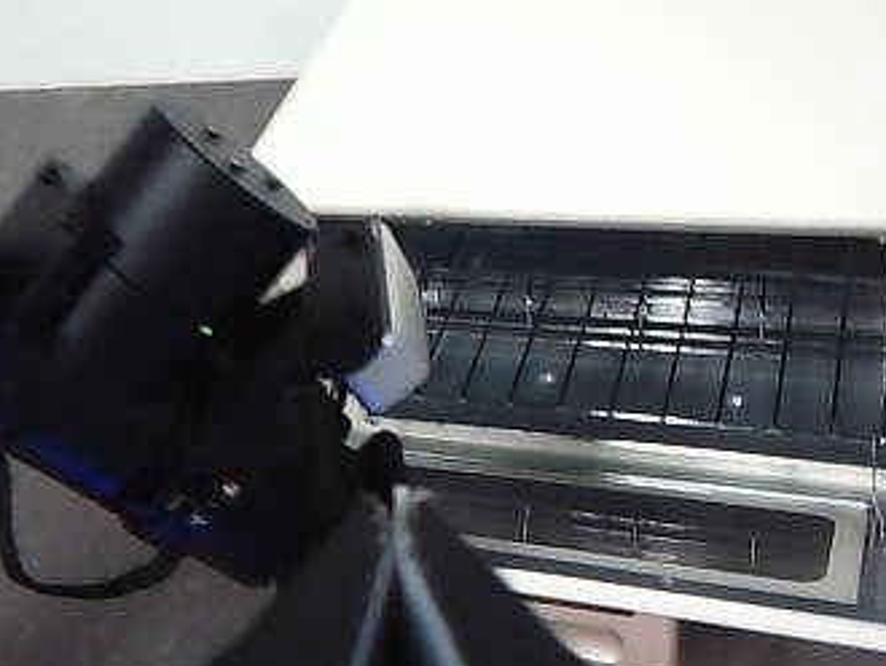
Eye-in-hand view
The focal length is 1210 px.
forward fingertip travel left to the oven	410 mm
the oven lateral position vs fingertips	143 mm right
